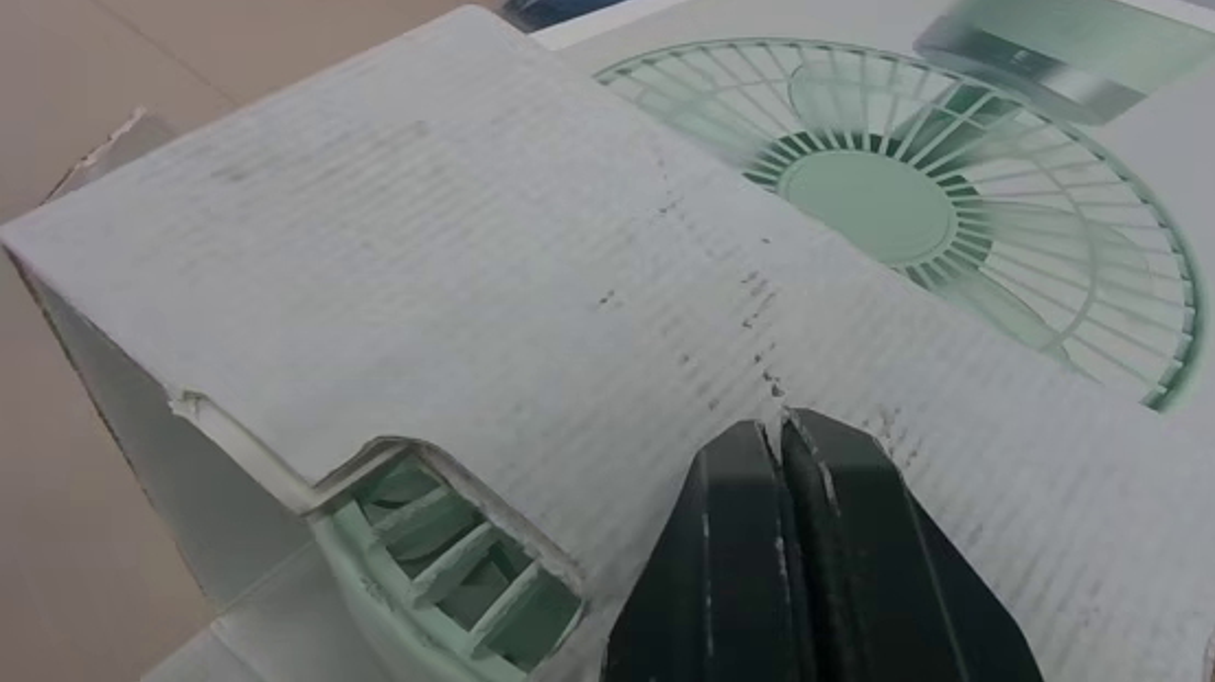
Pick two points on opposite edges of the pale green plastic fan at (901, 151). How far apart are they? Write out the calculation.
Actual size ≈ 10.3 cm
Opposite edges: (710, 41), (1200, 324)
Apparent size = √((1200 − 710)² + (324 − 41)²) = 566 px
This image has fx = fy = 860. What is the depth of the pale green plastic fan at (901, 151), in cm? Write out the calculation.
Distance = focal length × actual size ÷ apparent size = 860 × 10.3 ÷ 566 = 15.7 cm
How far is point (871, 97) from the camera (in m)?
0.164
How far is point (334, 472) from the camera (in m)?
0.094
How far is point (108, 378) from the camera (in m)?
0.121
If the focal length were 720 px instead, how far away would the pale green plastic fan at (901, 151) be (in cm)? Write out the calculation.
Distance = focal length × actual size ÷ apparent size = 720 × 10.3 ÷ 566 = 13.1 cm
